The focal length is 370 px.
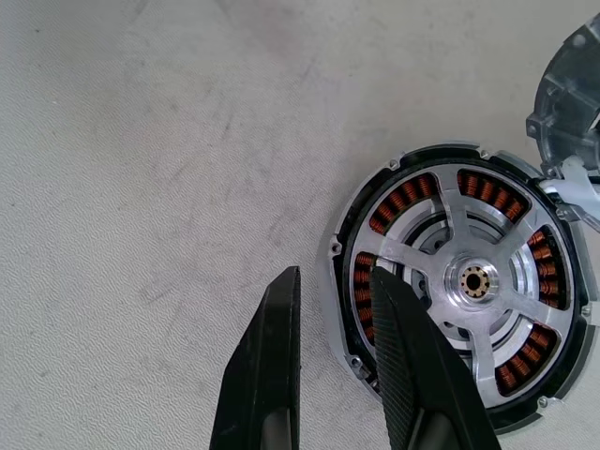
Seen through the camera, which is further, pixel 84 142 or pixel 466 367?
pixel 84 142

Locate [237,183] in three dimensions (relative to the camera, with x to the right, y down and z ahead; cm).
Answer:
(-2.2, -1.5, 14.1)

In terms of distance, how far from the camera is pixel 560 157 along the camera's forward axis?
0.114 m

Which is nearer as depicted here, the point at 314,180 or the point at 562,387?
the point at 562,387

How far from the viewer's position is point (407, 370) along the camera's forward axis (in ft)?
0.217

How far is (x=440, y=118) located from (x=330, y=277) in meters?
0.093

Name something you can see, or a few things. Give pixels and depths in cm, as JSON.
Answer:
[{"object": "spoked rotor", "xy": [469, 282], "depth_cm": 12.0}]

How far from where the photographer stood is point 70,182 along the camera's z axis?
132 mm

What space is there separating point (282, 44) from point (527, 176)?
107mm

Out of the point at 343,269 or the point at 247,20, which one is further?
the point at 247,20

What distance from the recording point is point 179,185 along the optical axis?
138 millimetres

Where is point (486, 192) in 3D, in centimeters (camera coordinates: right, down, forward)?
(6.5, -1.1, 12.5)

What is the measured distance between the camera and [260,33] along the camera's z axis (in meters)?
0.151

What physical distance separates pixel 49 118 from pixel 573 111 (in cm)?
17.3

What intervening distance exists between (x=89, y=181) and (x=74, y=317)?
48 mm

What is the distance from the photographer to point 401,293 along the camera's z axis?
0.084m

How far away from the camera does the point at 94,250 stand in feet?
0.422

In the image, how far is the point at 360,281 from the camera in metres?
0.116
